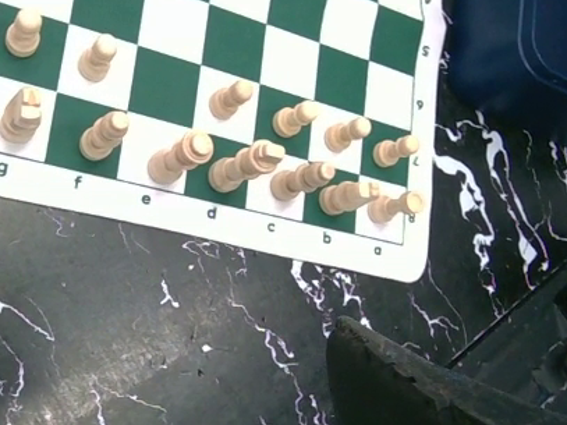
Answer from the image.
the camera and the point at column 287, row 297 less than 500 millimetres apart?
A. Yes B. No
A. Yes
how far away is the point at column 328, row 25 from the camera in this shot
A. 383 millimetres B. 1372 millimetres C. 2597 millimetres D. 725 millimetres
A. 383 millimetres
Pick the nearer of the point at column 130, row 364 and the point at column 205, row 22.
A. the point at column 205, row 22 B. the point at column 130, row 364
B. the point at column 130, row 364
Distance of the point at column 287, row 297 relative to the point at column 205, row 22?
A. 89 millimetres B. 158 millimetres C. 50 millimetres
B. 158 millimetres
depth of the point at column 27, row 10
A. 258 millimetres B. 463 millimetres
A. 258 millimetres
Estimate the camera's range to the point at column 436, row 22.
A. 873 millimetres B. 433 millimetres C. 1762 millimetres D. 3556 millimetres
B. 433 millimetres
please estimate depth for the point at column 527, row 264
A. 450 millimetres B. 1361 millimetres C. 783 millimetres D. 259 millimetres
A. 450 millimetres
